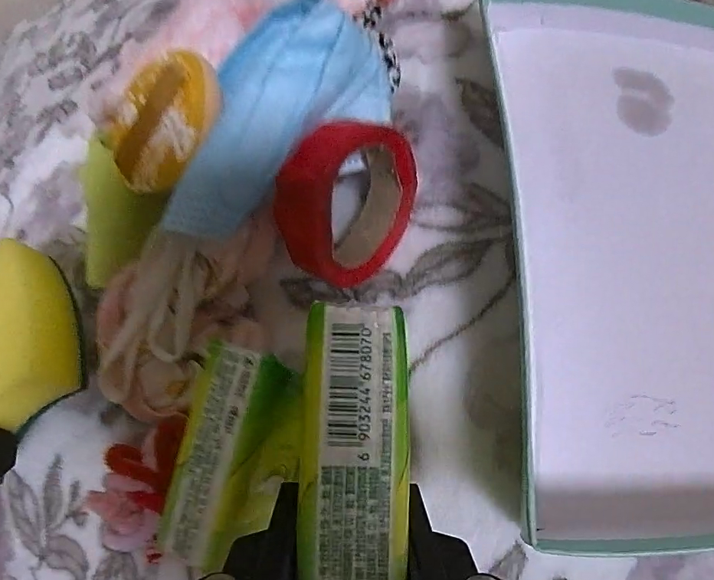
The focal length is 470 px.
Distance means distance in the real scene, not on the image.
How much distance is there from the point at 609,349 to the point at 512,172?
0.218 feet

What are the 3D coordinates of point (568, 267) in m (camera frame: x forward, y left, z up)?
(0.155, -0.074, 0.010)

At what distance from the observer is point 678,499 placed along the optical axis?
11.7cm

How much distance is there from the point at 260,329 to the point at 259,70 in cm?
9.2

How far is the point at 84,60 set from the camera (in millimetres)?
315

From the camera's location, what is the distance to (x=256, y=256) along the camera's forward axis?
0.153 metres

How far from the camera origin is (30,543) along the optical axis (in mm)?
168

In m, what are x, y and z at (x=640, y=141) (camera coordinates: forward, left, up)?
(0.166, -0.118, 0.068)

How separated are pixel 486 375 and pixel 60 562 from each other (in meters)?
0.207

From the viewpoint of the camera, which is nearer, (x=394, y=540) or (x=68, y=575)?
(x=394, y=540)

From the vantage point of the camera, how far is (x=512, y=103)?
7.30 inches

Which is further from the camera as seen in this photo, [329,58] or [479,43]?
[479,43]

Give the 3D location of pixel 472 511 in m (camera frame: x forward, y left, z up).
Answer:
(0.135, -0.038, -0.069)

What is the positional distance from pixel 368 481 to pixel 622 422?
0.098 m

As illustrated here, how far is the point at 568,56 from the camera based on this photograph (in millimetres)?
190

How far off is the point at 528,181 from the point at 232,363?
0.414ft

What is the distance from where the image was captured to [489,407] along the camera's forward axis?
0.482 ft

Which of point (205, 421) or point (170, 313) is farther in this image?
point (170, 313)

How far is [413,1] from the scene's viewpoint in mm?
231

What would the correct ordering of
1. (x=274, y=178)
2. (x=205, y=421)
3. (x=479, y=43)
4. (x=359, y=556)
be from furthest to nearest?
(x=479, y=43), (x=274, y=178), (x=205, y=421), (x=359, y=556)

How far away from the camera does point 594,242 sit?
0.156 meters

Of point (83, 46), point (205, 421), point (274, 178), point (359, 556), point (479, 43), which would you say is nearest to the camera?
point (359, 556)

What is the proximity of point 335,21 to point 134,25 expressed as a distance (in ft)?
0.924
